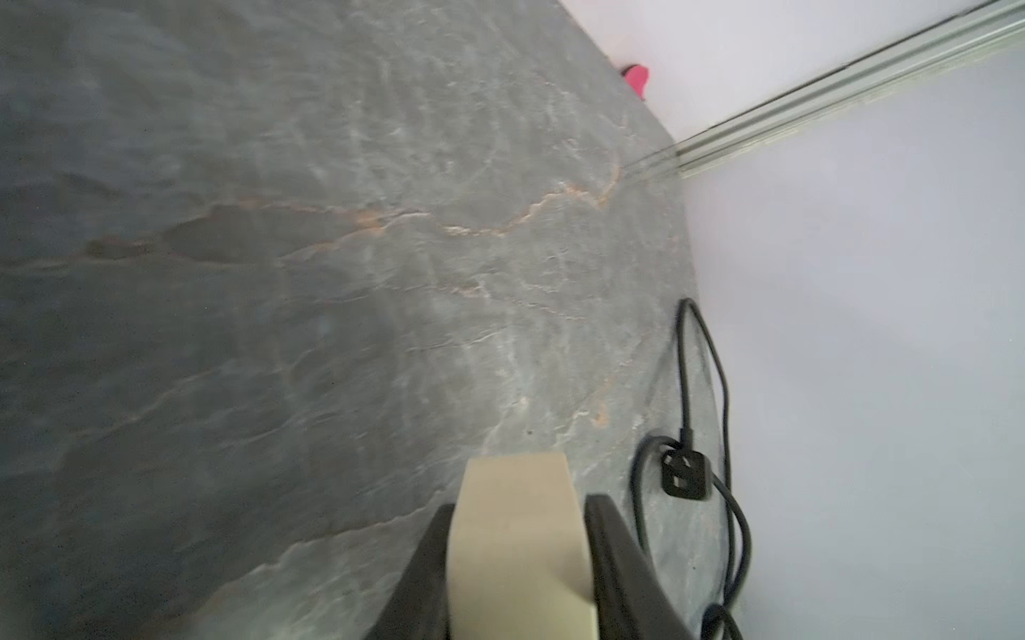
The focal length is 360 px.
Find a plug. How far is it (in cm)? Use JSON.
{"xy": [685, 465], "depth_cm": 30.0}
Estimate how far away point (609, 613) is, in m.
0.061
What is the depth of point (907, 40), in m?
0.408
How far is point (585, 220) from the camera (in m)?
0.265
